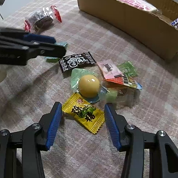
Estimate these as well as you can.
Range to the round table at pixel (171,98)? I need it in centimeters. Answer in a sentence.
Measured from the camera, the round table at pixel (171,98) is 12.5 centimeters away.
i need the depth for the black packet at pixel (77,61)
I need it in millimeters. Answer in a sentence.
The estimated depth of the black packet at pixel (77,61) from the camera is 150 millimeters.
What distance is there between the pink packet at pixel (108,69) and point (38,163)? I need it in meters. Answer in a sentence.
In the real scene, the pink packet at pixel (108,69) and point (38,163) are separated by 0.122 meters, point to point.
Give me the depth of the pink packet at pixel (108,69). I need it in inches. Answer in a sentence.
The pink packet at pixel (108,69) has a depth from the camera of 5.3 inches.
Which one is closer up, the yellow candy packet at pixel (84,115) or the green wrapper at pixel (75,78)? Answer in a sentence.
Between the yellow candy packet at pixel (84,115) and the green wrapper at pixel (75,78), the one that comes first in depth is the yellow candy packet.
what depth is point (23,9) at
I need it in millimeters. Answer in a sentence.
Relative to the camera, point (23,9) sits at a depth of 314 millimeters.
